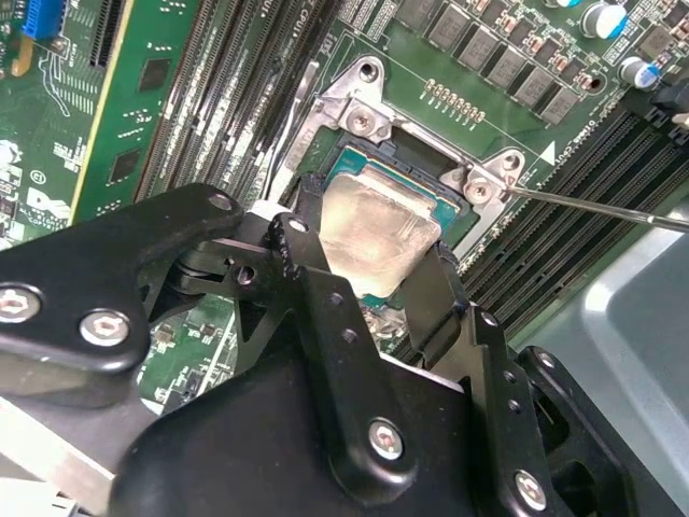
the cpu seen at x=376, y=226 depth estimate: 144 millimetres
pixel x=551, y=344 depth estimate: 176 millimetres
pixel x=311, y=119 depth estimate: 135 millimetres
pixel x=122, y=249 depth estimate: 75 millimetres
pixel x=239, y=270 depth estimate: 103 millimetres
